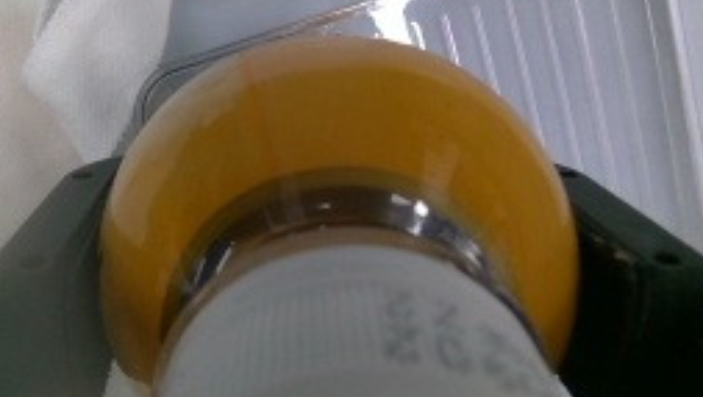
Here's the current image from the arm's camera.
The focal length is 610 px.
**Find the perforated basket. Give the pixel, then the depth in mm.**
I can't see the perforated basket here.

**What is the distance between point (682, 206) and the orange bottle near (343, 245), measured point to point? Tell me briefly.**
Around 195 millimetres, point to point.

